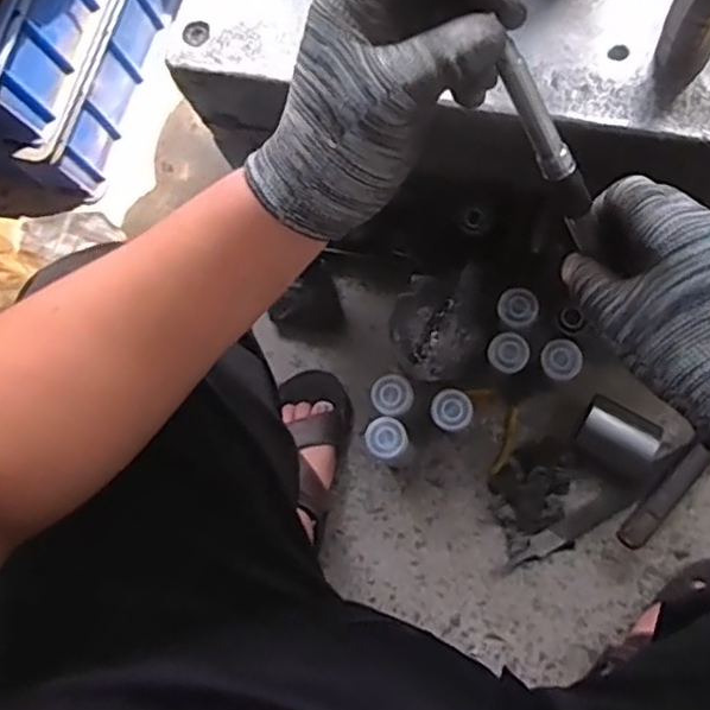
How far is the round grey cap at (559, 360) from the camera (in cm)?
80.2
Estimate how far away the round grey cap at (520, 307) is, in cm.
81.9
